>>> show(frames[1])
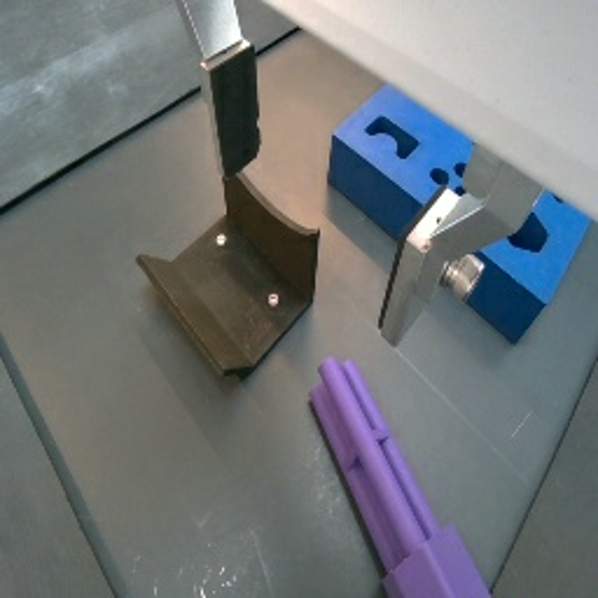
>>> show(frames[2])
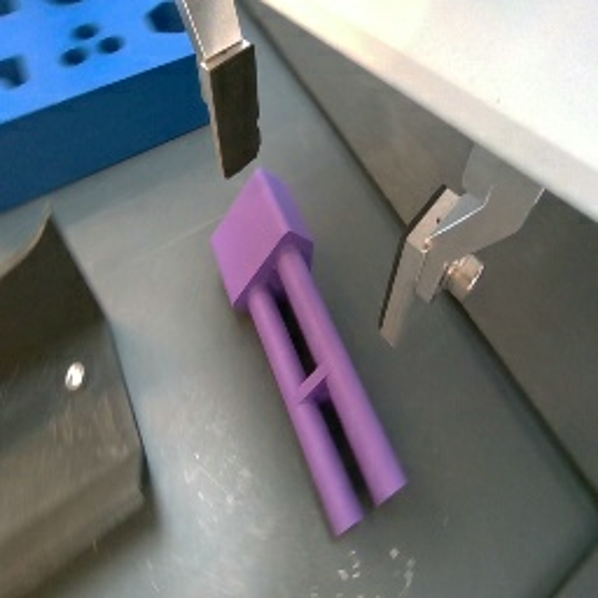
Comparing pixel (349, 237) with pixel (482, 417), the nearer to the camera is pixel (482, 417).
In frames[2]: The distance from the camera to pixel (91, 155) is 28 centimetres.
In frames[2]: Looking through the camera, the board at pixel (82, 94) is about 25 centimetres away.
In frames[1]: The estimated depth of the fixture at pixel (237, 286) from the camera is 34 centimetres.
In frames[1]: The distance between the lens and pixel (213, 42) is 14 centimetres.
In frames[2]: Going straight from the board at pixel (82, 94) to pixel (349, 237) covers 20 centimetres.
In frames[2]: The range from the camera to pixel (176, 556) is 18 centimetres.
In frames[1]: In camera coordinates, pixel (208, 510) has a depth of 26 centimetres.
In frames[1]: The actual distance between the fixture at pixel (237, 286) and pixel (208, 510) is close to 15 centimetres.
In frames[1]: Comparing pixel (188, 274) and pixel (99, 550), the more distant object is pixel (188, 274).
